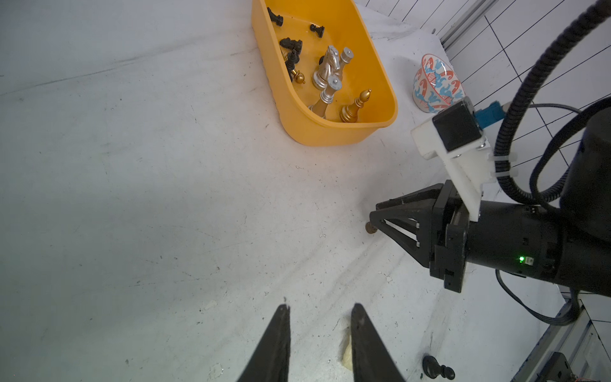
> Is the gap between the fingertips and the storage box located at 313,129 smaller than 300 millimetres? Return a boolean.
True
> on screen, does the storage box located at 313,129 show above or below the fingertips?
Above
